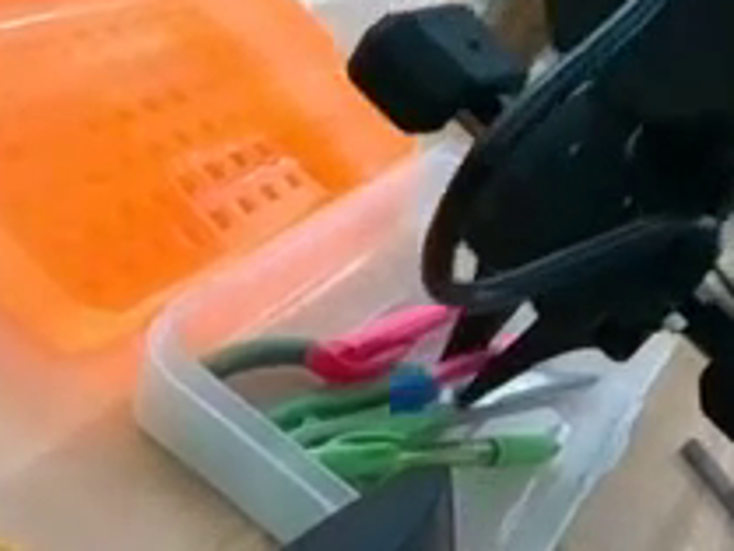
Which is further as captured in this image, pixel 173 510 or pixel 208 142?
pixel 208 142

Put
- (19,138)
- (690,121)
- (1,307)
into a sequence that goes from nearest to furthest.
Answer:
(690,121), (1,307), (19,138)

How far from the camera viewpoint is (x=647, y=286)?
290mm

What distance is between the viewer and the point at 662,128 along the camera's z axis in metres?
0.25

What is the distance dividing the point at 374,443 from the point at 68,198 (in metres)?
0.13

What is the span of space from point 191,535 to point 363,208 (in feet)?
0.51

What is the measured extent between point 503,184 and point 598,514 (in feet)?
0.61

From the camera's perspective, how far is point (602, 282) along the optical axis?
0.29 m

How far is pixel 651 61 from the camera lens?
0.25m

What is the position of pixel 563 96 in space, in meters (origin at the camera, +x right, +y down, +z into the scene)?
(0.046, -0.041, 0.259)

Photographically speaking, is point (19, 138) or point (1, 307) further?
point (19, 138)

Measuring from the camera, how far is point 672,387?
20.26 inches

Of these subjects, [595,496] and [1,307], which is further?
[595,496]

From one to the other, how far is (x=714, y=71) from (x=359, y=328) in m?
0.21

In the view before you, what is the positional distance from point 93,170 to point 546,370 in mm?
185

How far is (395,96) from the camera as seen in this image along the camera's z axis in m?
0.36

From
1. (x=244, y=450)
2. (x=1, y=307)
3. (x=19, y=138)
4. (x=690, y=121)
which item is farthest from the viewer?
(x=19, y=138)

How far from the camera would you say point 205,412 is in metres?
0.32

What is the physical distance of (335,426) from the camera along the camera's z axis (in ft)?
1.19

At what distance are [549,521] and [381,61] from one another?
6.39 inches

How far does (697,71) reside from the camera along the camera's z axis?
0.24 m

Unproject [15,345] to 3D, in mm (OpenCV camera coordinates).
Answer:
(-99, 21, 354)

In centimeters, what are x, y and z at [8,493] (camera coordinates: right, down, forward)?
(-9.1, 5.7, 31.6)
